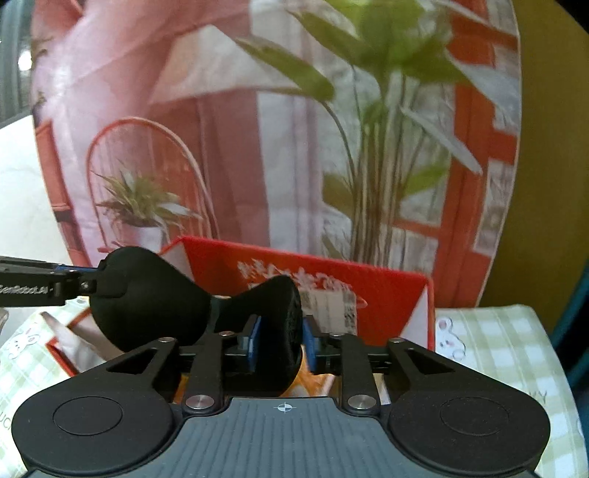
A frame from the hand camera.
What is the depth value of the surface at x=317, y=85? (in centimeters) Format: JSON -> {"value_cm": 32.5}
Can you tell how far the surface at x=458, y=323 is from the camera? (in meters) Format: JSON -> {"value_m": 0.345}
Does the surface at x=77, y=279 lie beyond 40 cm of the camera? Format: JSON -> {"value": false}
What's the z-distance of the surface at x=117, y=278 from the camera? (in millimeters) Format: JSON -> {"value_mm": 196}
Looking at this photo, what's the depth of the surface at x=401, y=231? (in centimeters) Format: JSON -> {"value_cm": 39.2}
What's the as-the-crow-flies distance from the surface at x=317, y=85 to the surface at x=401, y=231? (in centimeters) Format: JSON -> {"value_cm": 24.9}
